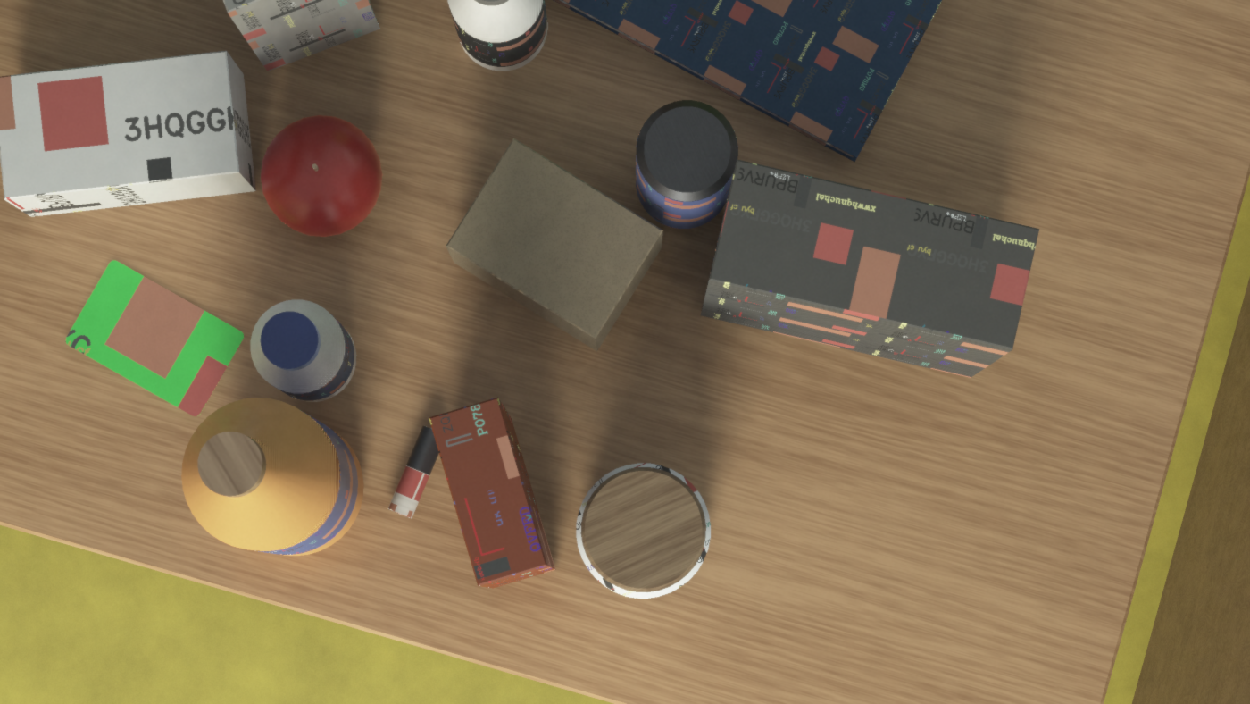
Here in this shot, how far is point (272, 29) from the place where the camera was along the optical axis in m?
1.752

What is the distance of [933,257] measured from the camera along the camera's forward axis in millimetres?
1642

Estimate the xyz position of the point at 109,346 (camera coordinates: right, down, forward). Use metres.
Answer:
(-0.286, -0.003, 1.843)

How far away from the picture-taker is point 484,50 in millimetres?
1792

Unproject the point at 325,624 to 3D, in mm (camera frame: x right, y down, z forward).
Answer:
(-232, 211, 2574)

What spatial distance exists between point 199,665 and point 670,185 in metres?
0.983

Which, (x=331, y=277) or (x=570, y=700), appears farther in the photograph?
(x=570, y=700)

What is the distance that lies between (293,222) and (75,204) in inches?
4.80

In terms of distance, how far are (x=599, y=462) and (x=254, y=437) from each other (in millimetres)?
289

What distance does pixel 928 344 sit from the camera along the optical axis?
1710mm

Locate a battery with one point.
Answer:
[415,474]

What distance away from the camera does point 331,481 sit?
165.0 centimetres

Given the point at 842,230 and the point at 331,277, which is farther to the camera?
the point at 331,277

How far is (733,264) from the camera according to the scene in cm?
164.2

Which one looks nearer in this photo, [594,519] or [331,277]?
[594,519]

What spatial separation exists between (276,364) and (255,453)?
0.185 m

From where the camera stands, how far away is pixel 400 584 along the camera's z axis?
6.015ft

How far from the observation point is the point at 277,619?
2574mm
